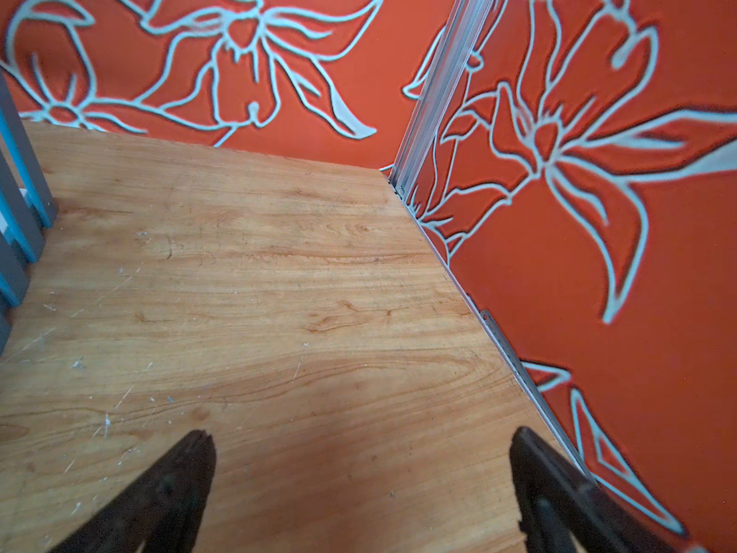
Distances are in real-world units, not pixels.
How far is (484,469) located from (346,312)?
0.505 ft

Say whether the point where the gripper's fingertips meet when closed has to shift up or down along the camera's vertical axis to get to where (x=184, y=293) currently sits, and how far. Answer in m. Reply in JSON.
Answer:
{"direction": "up", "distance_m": 0.036}

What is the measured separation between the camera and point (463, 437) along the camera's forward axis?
9.40 inches

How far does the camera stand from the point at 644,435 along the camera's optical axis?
0.269 meters

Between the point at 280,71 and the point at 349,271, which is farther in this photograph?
the point at 280,71

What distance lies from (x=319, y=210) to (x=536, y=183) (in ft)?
0.823

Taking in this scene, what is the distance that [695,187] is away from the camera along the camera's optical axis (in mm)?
236

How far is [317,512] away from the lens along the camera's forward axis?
0.177 metres

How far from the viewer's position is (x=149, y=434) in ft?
0.571

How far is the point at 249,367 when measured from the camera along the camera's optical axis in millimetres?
220

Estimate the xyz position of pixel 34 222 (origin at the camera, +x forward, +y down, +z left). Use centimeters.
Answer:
(21.7, -3.7, 24.5)

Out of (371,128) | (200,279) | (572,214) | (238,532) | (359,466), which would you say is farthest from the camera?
(371,128)

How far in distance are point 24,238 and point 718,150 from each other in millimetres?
492

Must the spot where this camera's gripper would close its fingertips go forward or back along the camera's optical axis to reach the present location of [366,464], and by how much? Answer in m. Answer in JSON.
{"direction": "forward", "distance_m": 0.106}

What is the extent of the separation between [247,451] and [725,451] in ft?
1.066

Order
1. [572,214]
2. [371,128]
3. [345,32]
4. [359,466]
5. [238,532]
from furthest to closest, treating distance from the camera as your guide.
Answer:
[371,128] → [345,32] → [572,214] → [359,466] → [238,532]

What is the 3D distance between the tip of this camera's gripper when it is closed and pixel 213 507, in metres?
0.122

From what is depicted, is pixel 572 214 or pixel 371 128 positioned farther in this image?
pixel 371 128

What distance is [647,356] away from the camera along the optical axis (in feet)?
0.873

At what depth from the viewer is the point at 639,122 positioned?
0.264m

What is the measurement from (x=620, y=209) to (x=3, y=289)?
18.27 inches

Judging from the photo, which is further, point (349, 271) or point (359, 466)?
point (349, 271)

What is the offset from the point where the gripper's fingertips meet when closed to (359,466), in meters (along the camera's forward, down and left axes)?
(0.104, 0.064, 0.004)

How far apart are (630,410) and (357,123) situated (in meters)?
0.455

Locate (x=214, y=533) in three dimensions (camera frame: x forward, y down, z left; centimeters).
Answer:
(15.6, 12.1, 7.8)

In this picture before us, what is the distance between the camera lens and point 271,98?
0.412m

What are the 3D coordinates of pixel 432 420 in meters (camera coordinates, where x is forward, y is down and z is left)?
(0.240, 0.102, -0.048)
